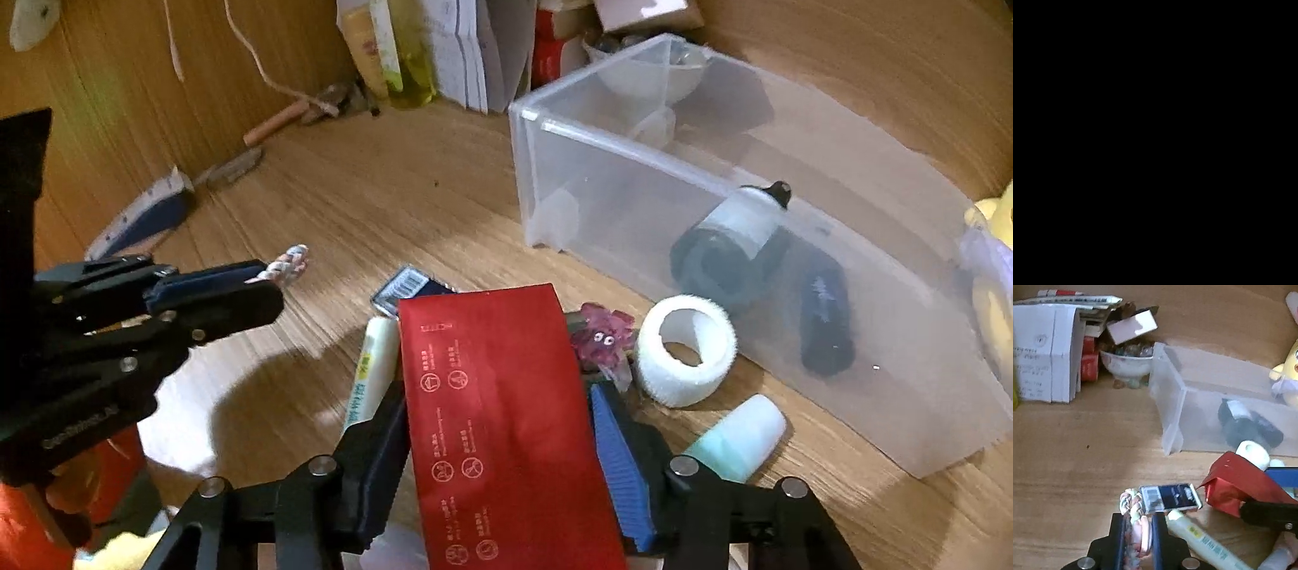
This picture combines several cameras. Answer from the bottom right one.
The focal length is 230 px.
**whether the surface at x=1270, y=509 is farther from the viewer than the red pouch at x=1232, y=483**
no

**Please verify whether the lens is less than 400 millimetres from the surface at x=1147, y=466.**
yes

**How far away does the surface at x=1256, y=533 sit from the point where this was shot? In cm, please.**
~17.2 centimetres

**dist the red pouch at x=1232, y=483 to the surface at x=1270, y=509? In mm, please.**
~34 millimetres

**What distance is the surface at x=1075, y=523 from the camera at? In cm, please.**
~15.4 centimetres

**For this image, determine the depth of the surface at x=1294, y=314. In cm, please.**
~39.3 centimetres

